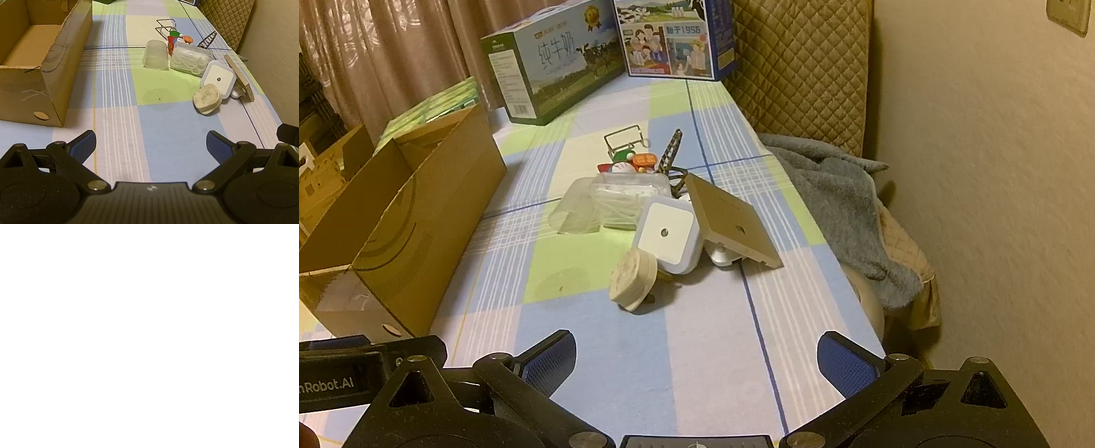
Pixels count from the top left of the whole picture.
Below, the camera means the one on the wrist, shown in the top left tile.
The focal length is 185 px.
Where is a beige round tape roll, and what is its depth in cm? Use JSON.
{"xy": [206, 99], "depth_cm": 31.6}
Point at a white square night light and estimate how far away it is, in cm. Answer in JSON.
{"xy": [218, 78], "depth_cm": 34.6}
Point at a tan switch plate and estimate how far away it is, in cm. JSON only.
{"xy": [240, 76], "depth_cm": 32.9}
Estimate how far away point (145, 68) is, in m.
0.396
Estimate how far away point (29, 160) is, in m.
0.066
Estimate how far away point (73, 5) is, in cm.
43.1
